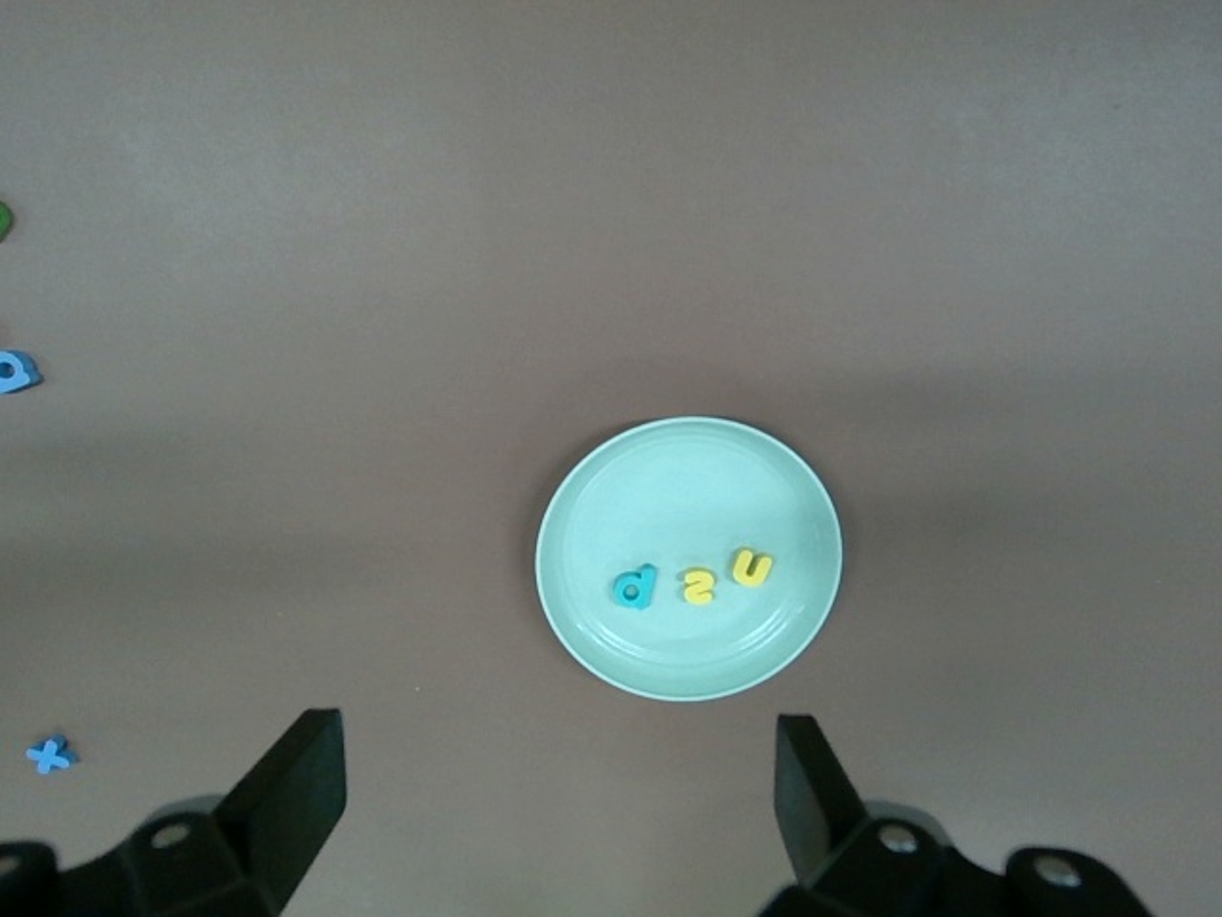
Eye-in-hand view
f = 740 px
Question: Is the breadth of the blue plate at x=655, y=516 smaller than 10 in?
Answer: yep

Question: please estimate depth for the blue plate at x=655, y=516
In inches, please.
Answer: 19.3 in, roughly.

